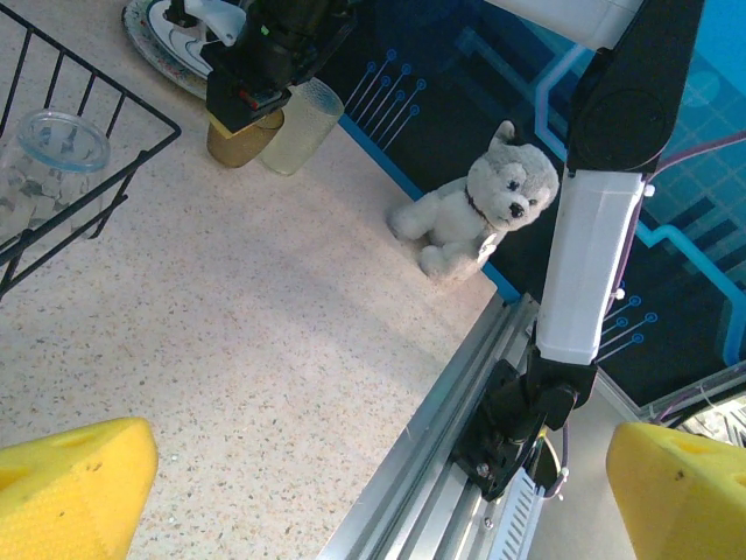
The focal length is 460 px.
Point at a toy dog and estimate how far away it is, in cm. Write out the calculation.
Position in the image: (484, 198)
Endpoints: (420, 253), (543, 153)
Apparent span = √((543 - 420)² + (253 - 153)²) = 159 px
Physical span ≈ 21.3 cm
Distance = focal length · physical span / apparent span = 460 · 21.3 / 159 = 61.6 cm
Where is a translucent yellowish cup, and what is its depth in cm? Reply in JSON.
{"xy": [300, 125], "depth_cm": 54.2}
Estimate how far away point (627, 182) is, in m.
0.345
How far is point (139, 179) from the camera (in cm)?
46.3
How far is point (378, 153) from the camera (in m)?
0.830
